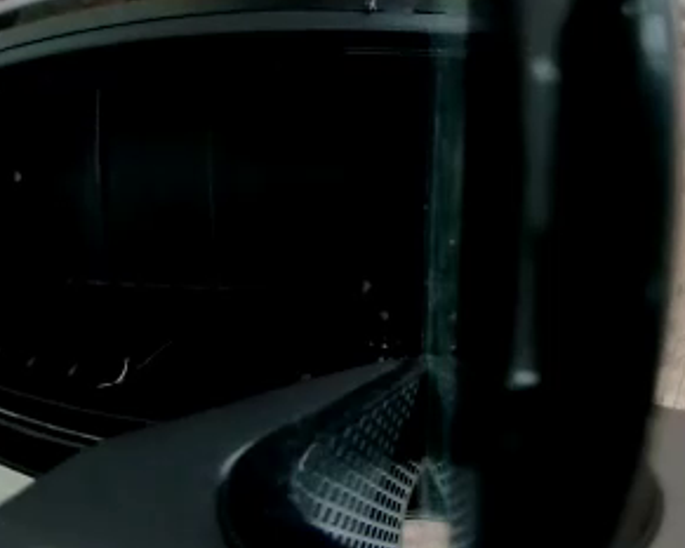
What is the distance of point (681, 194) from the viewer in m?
0.559

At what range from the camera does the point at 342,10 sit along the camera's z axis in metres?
0.204

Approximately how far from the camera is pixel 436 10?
0.645 ft

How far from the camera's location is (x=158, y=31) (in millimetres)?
221

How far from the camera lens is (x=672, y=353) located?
2.267 feet

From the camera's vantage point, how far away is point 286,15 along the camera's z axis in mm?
210

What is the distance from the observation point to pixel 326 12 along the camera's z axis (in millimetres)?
206
